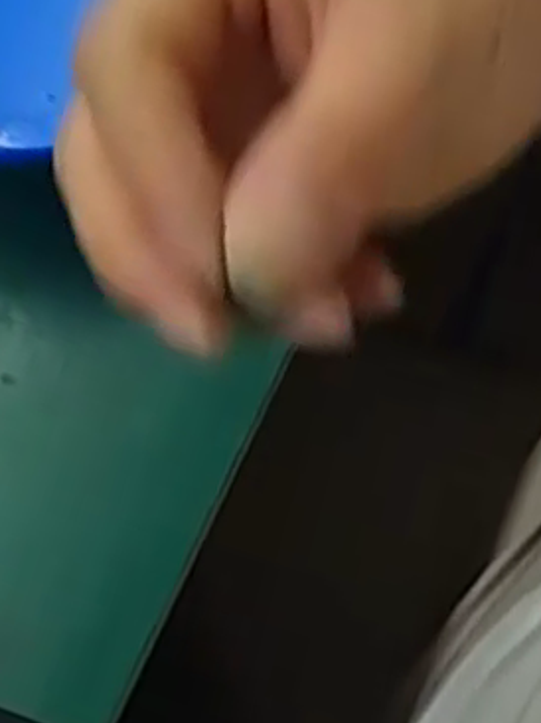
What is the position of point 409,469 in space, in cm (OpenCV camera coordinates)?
(5.9, 4.5, 50.1)

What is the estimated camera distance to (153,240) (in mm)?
191

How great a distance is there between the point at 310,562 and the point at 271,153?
349 mm

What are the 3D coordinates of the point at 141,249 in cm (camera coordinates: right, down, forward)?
(-2.2, -1.9, 19.4)

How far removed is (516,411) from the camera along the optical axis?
1.657 feet

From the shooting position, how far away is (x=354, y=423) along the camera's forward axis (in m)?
0.498

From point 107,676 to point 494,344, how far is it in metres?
0.363

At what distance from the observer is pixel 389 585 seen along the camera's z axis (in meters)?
0.507

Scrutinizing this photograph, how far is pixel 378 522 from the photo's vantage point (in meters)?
0.505

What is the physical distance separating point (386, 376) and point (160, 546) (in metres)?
0.228

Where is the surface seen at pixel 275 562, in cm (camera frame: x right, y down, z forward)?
(0.2, 8.6, 50.6)

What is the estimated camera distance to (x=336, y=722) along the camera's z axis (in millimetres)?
506

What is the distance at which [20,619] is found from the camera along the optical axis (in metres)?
0.281

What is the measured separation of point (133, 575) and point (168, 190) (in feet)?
0.414

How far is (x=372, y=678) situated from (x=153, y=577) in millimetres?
250

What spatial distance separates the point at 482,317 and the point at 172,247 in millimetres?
417

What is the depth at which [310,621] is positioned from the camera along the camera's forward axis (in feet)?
1.666

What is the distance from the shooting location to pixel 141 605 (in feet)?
0.921
